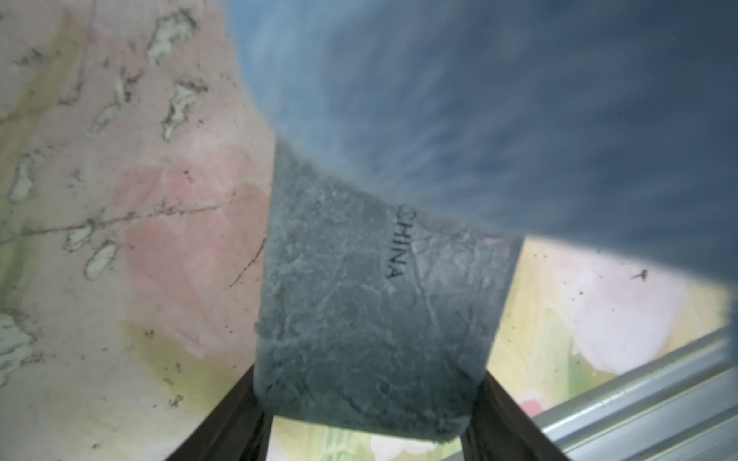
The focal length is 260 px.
(1) I'd like to know the distance between the point at (110, 241) and the point at (125, 295). (Unit: metres)
Solution: 0.019 m
(2) What is the true 3D distance from the point at (437, 426) to the point at (89, 354)? (Unit: metres)
Solution: 0.123 m
(3) Camera-to-point at (437, 426) range? (Unit: metres)
Solution: 0.073 m
